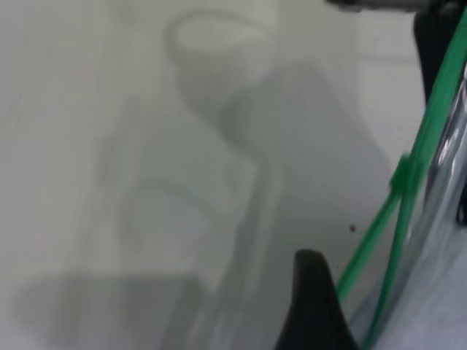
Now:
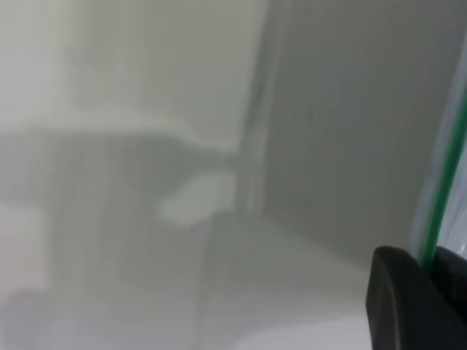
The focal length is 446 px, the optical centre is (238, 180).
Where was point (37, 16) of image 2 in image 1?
out of view
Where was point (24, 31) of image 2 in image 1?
out of view
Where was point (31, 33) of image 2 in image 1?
out of view
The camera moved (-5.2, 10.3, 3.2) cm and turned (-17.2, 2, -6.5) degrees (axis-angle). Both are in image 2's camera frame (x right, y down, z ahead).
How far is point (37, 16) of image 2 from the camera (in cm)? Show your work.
Same point in image 1: out of view, so can't triangulate
Depth by eye ≈ 19.3 cm
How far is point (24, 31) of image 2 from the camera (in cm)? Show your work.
Same point in image 1: out of view, so can't triangulate
Depth by eye ≈ 19.3 cm
